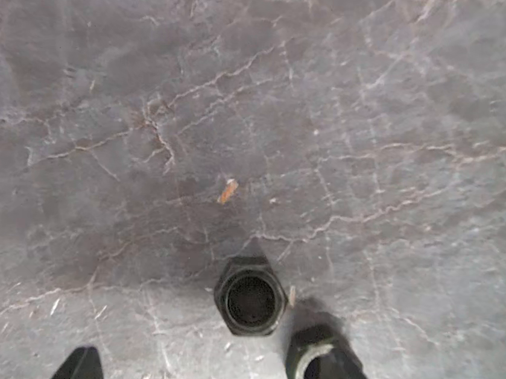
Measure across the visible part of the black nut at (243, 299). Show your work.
True size ~ 2.0 cm
Opposite edges: (220, 313), (278, 280)
Apparent size = sqrt((278 - 220)**2 + (313 - 280)**2) = 67 px
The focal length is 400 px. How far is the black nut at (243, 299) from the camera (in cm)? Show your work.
Depth = focal length * true size / apparent size = 400 * 2.0 / 67 = 11.9 cm
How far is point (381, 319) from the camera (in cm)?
13.5
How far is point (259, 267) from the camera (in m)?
0.125
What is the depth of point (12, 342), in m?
0.138
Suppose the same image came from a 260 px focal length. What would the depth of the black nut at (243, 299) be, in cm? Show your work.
Depth = focal length * true size / apparent size = 260 * 2.0 / 67 = 7.8 cm
